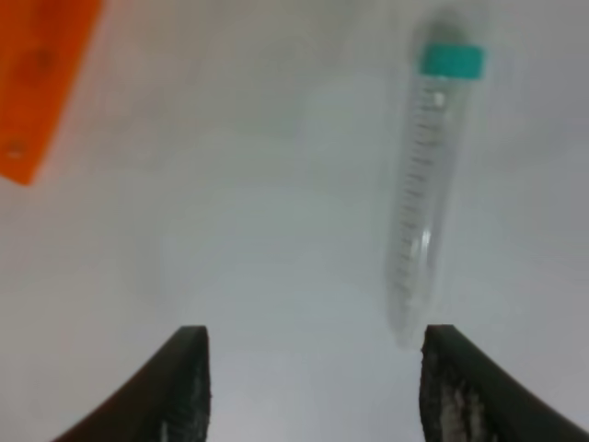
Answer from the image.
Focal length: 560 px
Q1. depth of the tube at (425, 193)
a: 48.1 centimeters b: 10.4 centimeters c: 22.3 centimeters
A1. c: 22.3 centimeters

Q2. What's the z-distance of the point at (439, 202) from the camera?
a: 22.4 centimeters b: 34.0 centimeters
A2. a: 22.4 centimeters

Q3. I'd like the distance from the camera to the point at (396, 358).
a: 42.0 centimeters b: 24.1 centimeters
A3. b: 24.1 centimeters

